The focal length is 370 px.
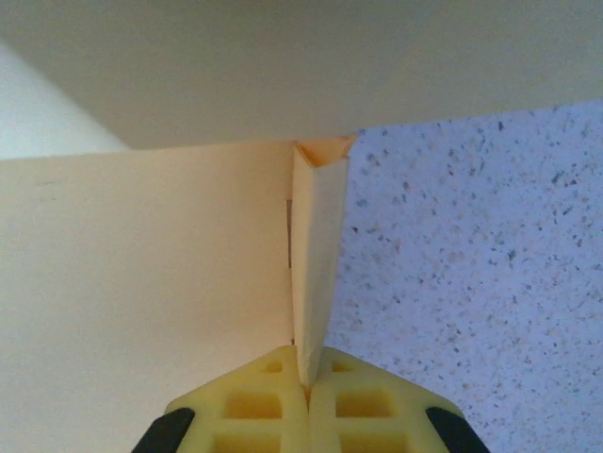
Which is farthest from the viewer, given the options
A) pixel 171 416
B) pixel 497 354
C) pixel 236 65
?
pixel 497 354

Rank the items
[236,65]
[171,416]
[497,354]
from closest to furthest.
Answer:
[171,416]
[236,65]
[497,354]

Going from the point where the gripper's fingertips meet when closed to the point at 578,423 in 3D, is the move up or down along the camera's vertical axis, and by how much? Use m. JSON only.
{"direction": "down", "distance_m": 0.066}

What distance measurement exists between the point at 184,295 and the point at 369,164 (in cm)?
6.2

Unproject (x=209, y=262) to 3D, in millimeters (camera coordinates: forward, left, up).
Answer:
(94, 24, -8)

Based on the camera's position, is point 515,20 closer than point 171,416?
No

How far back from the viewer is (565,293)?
154 mm

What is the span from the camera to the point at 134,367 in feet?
0.319

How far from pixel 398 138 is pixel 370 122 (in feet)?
0.040

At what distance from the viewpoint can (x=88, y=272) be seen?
0.283 feet

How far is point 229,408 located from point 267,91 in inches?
2.68

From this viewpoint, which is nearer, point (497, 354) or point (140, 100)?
point (140, 100)

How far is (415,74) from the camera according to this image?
96 mm

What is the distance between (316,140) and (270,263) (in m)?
0.034

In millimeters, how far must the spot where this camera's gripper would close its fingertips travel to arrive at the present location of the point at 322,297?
23

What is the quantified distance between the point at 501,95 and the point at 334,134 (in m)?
0.052

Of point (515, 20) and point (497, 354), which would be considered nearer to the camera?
point (515, 20)

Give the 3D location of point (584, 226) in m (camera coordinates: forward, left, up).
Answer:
(0.144, -0.111, 0.001)

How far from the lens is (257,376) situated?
7.5 cm

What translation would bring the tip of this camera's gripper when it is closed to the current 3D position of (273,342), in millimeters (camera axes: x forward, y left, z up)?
(15, 10, 2)

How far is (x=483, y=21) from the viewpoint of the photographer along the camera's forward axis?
0.311 ft

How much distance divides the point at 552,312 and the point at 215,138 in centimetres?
15.4

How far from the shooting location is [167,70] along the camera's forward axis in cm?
7.8

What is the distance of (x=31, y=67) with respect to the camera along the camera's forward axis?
0.232ft

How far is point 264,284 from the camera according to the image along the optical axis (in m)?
0.100

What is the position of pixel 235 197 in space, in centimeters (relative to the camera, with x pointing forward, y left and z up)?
(9.1, 1.7, 0.8)

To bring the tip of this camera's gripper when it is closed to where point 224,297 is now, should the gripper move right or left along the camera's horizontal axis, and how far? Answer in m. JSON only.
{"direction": "left", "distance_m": 0.022}
